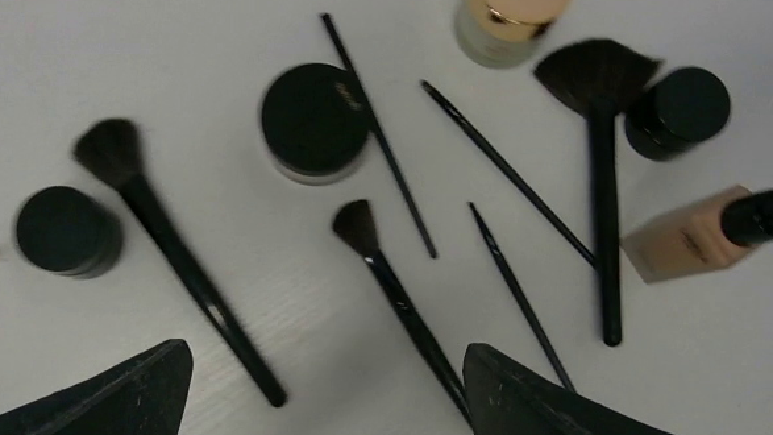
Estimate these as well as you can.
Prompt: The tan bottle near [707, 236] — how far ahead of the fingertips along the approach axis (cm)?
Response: About 9.5 centimetres along the axis.

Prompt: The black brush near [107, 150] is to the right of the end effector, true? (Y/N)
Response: N

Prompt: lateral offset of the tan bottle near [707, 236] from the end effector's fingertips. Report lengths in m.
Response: 0.177 metres to the right or so.

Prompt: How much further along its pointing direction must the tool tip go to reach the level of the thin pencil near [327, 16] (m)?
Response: It's 0.243 metres.

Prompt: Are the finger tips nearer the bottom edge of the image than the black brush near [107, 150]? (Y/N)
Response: Y.

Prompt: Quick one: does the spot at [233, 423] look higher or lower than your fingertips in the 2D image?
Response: The spot at [233, 423] is lower in the 2D image.

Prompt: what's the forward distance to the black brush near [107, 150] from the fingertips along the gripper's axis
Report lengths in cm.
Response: Still 16.2 centimetres.

